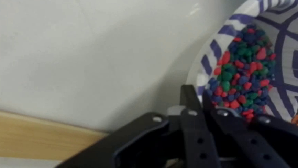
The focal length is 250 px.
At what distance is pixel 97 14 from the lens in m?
0.17

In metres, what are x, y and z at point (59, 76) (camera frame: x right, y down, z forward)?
(-0.056, -0.005, 0.157)

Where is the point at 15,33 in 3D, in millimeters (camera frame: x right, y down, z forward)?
(-73, -28, 137)

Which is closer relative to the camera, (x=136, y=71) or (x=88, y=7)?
(x=88, y=7)

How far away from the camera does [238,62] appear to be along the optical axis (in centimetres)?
21.3

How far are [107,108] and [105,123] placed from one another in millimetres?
11

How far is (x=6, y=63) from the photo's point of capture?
137mm

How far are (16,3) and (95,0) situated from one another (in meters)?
0.05

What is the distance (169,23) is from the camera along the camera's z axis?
0.21 metres

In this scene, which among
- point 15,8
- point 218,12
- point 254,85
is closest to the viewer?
point 15,8

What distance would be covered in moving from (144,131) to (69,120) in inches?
3.01

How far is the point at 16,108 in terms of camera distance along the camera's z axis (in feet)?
0.47

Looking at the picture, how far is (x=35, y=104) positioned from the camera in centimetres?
15.1

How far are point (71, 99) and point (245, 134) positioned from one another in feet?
0.36

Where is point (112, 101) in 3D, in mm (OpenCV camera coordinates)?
(-27, 13, 187)

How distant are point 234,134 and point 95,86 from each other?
0.340 ft

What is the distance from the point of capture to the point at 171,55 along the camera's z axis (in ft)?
0.72

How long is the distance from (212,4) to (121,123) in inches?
5.66

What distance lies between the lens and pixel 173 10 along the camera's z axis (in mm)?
211

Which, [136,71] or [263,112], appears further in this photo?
[263,112]

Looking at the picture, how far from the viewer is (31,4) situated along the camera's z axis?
0.458 feet

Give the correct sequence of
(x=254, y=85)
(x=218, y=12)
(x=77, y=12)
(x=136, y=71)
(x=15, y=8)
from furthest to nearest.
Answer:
1. (x=218, y=12)
2. (x=254, y=85)
3. (x=136, y=71)
4. (x=77, y=12)
5. (x=15, y=8)

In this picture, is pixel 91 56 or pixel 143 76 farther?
pixel 143 76
